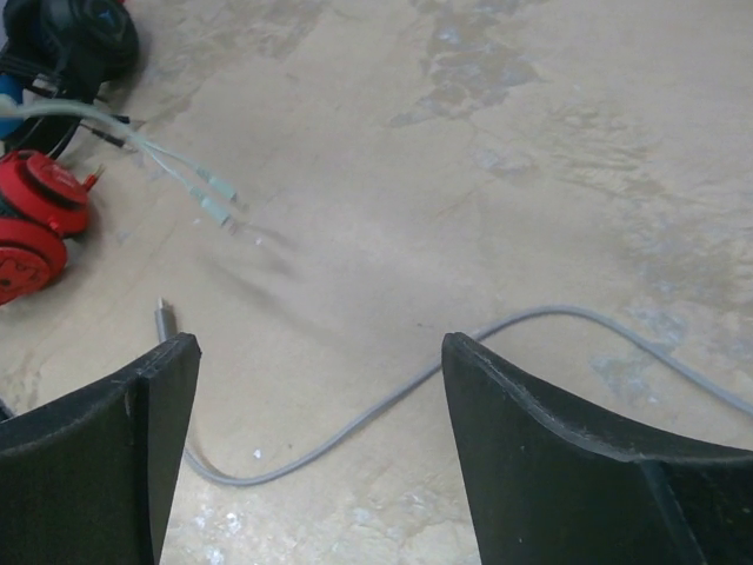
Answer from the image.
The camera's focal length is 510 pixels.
The camera's distance to the red headset comes out to forty-four centimetres.
The lateral shift required before the jaws line up with the red headset is twenty-six centimetres left.
